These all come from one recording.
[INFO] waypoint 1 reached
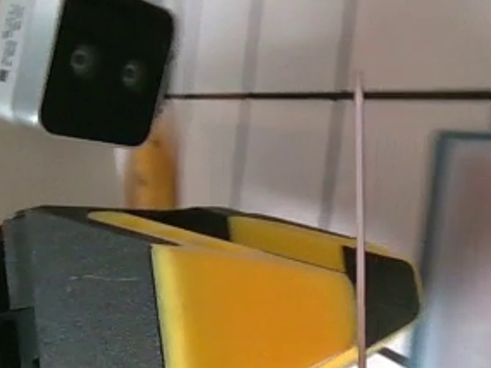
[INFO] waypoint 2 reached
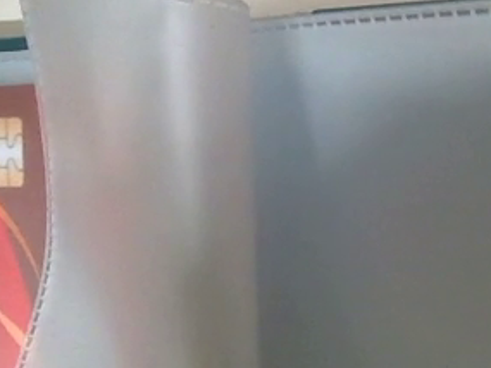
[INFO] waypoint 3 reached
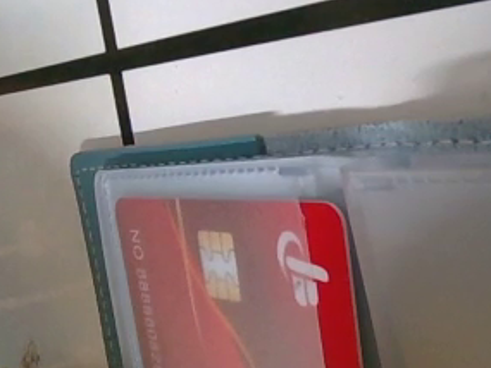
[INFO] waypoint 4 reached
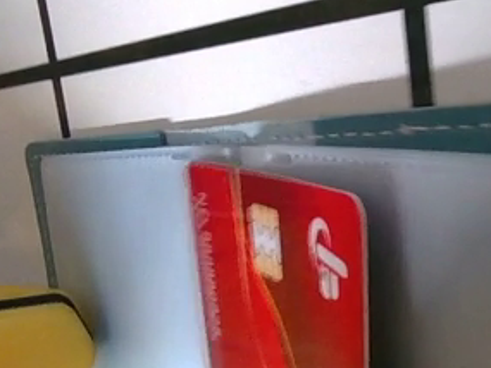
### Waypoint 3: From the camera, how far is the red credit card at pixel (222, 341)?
Maybe 11.0 cm.

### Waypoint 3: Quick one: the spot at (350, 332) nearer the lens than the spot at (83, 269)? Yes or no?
yes

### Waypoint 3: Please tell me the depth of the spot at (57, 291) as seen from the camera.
I'd estimate 16.8 cm.

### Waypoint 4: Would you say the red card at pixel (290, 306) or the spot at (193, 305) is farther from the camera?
I think the spot at (193, 305).

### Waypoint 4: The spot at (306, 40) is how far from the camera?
10.7 cm or so.

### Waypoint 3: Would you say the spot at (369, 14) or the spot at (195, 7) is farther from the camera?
The more distant is the spot at (195, 7).

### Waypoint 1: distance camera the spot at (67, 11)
17.6 cm.

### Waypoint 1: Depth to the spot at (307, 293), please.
About 13.2 cm from the camera.

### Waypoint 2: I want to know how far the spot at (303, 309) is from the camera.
About 8.6 cm from the camera.

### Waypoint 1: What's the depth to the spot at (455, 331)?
20.7 cm, roughly.

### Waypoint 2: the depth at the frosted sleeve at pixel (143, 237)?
8.7 cm or so.

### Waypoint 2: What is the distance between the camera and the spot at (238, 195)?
Somewhere near 8.5 cm.

